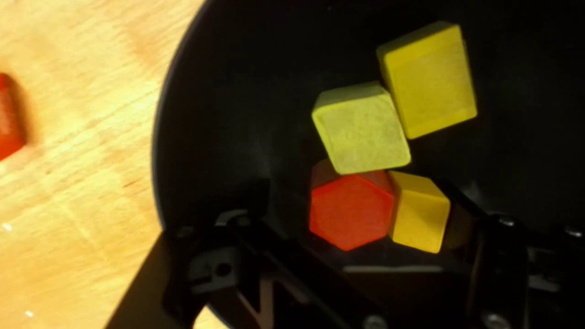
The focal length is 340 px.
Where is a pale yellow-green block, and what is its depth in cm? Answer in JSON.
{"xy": [363, 133], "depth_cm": 12.3}
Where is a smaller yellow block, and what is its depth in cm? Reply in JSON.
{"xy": [421, 221], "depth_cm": 13.0}
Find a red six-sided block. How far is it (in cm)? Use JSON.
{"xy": [351, 214], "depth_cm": 13.3}
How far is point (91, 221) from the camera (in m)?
0.199
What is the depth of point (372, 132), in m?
0.123
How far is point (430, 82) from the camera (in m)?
0.119
